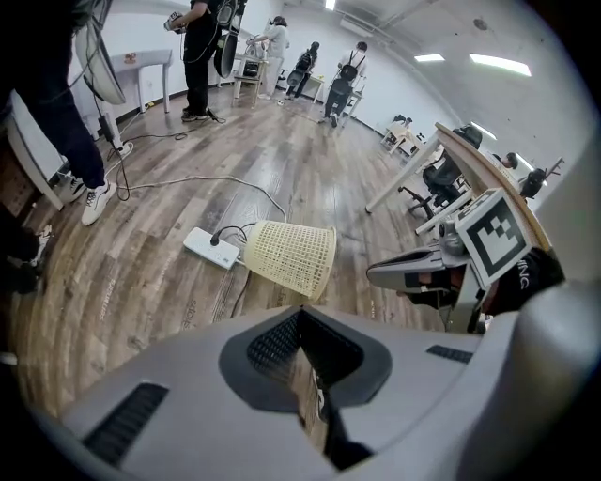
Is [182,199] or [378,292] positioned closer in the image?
[182,199]

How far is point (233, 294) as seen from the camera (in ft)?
1.553

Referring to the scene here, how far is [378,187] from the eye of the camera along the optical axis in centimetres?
138.4

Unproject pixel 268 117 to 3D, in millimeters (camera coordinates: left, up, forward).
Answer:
(407, 1547, 1460)

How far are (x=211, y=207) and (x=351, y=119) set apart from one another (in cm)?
567.9

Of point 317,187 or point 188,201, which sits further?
point 317,187

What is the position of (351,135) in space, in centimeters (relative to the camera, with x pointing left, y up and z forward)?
(-102.4, 204.0, 234.4)

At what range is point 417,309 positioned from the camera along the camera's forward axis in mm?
719

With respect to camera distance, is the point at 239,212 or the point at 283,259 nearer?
the point at 283,259

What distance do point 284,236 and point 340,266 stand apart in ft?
1.307

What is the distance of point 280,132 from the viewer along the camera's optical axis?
1283 millimetres

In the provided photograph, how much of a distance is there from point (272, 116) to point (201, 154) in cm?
139.9

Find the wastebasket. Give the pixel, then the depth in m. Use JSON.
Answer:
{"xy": [289, 256], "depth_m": 0.403}

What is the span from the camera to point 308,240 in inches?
16.17

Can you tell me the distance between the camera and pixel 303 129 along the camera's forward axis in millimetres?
1592

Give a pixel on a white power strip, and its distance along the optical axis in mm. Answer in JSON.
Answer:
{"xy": [208, 247], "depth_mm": 494}

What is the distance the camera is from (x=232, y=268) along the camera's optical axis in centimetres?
51.8

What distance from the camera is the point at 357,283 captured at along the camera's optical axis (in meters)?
0.671

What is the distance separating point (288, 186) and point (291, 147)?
0.610m

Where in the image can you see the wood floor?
[130,281]
